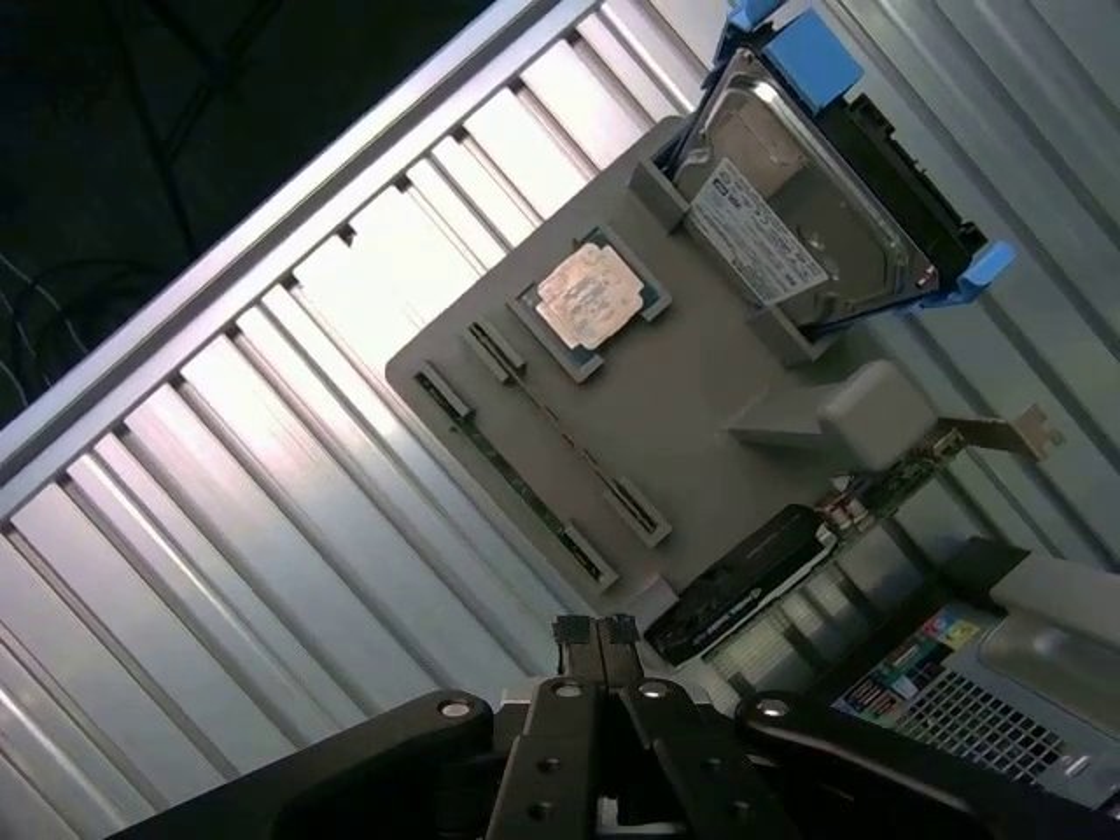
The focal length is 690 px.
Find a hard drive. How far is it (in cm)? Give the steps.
Location: (811, 245)
Opposite edges: (698, 112), (865, 312)
Size in the image = sqrt((865 - 698)^2 + (312 - 112)^2) = 261 px
Real size ≈ 10.2 cm
Depth = focal length * real size / size in the image = 690 * 10.2 / 261 = 27.0 cm
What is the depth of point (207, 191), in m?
1.126
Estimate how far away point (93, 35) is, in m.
1.127
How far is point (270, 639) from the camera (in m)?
0.367
